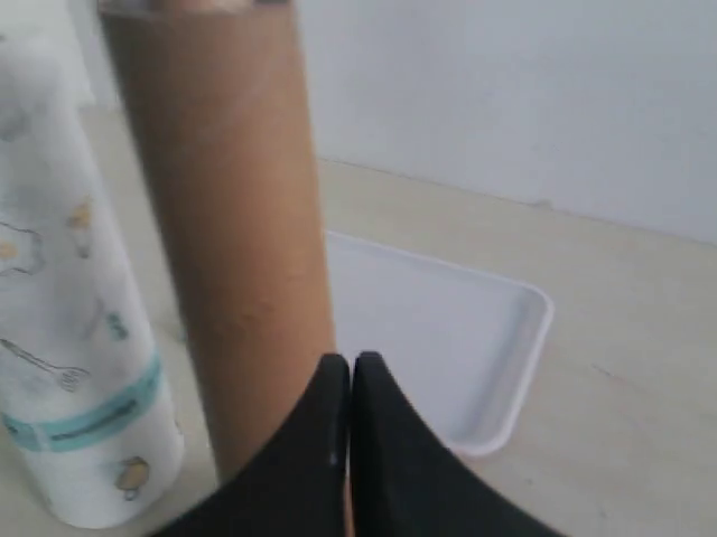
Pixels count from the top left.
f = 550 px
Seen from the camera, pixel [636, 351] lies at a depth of 42.3cm.
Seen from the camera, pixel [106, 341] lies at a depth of 26.8cm.
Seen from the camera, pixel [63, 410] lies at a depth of 26.6cm.
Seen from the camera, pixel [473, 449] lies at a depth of 33.8cm.
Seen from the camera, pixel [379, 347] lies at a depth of 43.1cm.
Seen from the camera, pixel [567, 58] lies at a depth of 54.1cm.
